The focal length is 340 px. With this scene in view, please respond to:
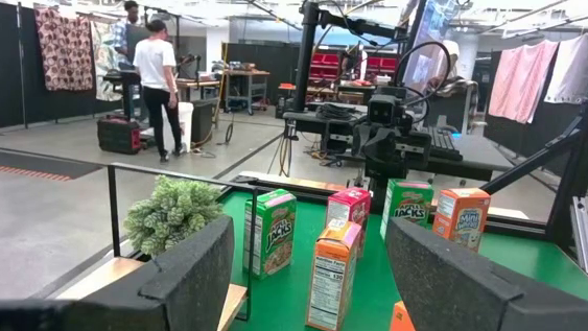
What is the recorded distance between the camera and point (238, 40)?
17.976 ft

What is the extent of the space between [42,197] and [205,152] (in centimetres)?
188.0

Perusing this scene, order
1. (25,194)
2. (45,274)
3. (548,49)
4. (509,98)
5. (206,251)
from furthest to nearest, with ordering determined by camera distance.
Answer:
(509,98) → (548,49) → (25,194) → (45,274) → (206,251)

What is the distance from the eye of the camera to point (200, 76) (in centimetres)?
512.7

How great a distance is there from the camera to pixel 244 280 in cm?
50.0

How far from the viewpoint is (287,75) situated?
5.573m

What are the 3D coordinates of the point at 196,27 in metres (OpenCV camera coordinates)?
(-1.554, -2.202, 5.372)

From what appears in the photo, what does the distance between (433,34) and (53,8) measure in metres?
5.587

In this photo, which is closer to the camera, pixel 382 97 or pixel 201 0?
pixel 382 97

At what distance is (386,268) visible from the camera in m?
0.564

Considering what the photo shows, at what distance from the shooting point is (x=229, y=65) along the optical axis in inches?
215.01

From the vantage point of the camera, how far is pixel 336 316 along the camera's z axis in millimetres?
400

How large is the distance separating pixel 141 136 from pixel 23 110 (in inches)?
79.51

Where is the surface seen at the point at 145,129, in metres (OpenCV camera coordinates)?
(-1.892, -0.453, 4.242)

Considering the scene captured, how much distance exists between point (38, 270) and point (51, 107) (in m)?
4.169

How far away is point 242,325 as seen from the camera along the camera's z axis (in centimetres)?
41.4

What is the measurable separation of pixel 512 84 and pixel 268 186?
5357 millimetres

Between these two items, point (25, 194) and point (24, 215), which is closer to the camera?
point (24, 215)

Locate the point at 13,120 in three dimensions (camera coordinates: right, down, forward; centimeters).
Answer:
(-390.9, -62.7, 452.2)

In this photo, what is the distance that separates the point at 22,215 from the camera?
2339mm

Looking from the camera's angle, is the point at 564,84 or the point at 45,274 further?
the point at 564,84

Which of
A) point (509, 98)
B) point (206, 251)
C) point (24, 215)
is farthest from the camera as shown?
point (509, 98)

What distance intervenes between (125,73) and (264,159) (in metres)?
1.970
